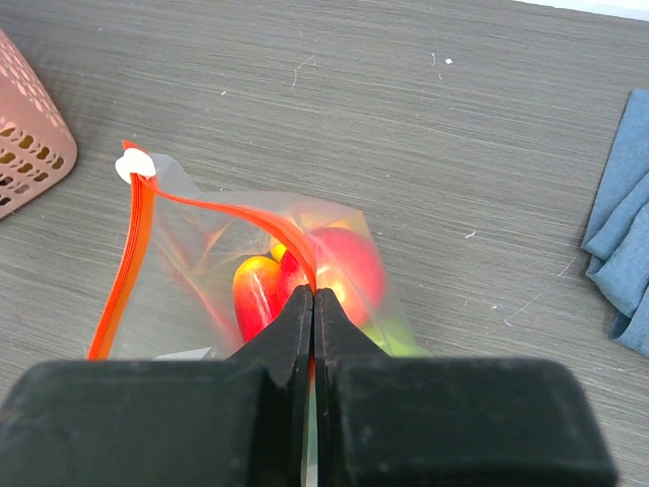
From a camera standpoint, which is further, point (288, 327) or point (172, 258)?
point (172, 258)

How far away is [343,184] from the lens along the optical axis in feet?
1.36

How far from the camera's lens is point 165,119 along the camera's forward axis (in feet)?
1.49

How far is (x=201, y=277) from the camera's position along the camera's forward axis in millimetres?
392

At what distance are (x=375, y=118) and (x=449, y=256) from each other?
0.17 meters

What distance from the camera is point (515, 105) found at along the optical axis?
0.43 metres

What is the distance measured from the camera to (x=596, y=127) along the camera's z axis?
0.41m

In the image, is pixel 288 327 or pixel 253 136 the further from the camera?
pixel 253 136

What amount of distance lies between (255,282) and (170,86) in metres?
0.30

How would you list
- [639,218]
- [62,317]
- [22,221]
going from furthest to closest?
[22,221] > [62,317] > [639,218]

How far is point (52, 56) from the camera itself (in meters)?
0.50

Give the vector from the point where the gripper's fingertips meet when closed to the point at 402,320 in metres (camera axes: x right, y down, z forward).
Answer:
(0.079, 0.049, 0.219)

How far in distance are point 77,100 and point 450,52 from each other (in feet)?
1.46

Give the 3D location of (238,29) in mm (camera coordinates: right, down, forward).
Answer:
(-99, -269, 488)

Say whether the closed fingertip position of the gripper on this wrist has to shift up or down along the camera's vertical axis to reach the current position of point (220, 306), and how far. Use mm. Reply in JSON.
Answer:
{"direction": "down", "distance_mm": 38}

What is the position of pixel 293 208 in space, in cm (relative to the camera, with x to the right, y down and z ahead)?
(-2.6, -4.0, 40.7)

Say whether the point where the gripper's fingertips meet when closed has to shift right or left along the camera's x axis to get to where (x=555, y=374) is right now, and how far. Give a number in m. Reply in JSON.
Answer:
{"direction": "right", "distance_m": 0.023}

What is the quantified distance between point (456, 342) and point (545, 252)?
0.12 meters

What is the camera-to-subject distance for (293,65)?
0.47 metres

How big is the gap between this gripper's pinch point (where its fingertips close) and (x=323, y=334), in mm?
53

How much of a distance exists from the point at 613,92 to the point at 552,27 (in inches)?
4.12

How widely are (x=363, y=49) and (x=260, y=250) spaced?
10.67 inches

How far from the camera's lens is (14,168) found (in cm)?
38.3

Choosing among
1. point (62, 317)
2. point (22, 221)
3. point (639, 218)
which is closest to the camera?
point (639, 218)

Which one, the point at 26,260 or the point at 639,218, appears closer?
the point at 639,218

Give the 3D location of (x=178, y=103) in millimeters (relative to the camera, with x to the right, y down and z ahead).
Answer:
(-163, -167, 460)

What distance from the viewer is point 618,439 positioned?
0.33 m
